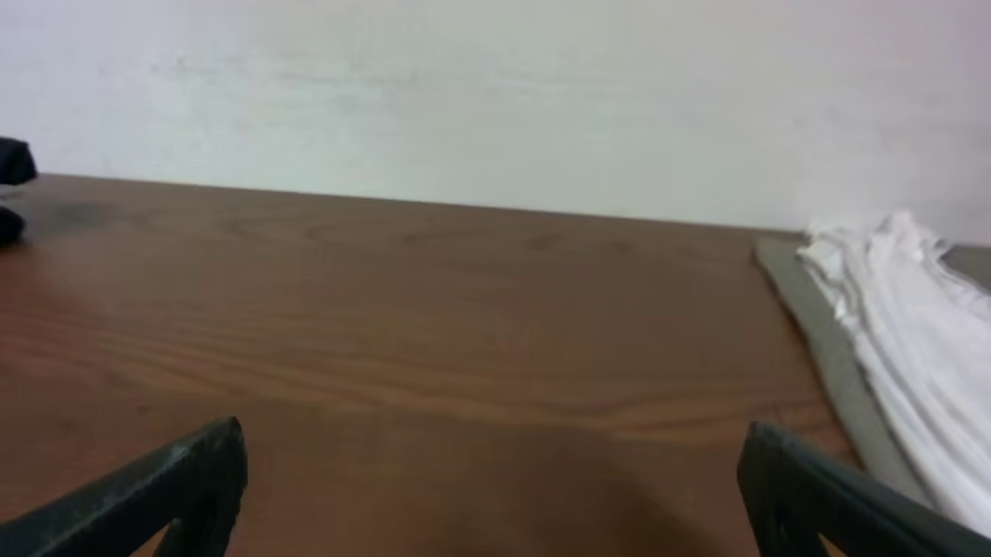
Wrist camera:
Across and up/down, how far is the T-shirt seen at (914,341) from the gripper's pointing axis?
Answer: right by 32.1 cm, then down by 13.1 cm
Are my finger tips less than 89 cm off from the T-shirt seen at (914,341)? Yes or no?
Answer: yes
